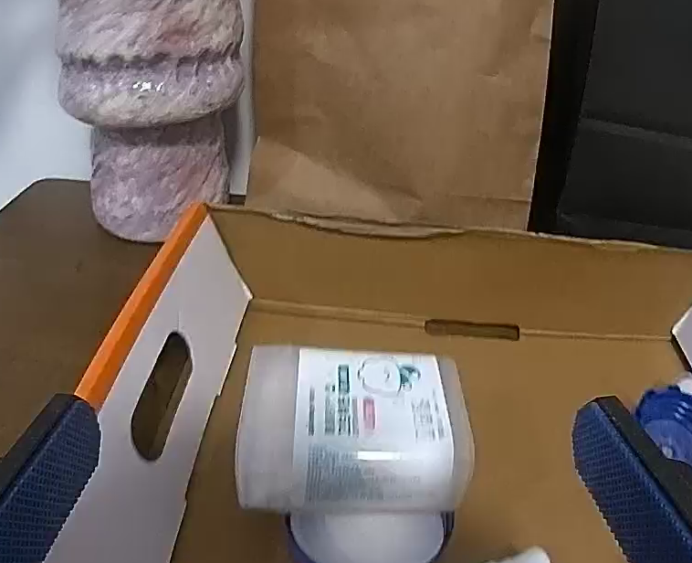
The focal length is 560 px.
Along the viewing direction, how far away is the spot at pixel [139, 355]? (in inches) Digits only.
8.3

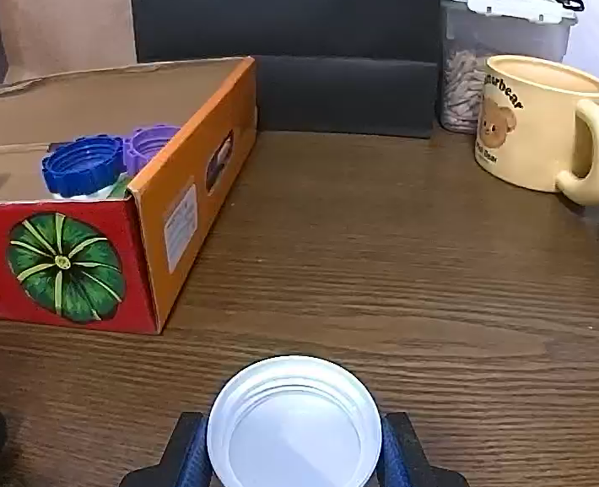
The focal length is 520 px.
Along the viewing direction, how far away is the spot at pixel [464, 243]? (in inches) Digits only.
11.0

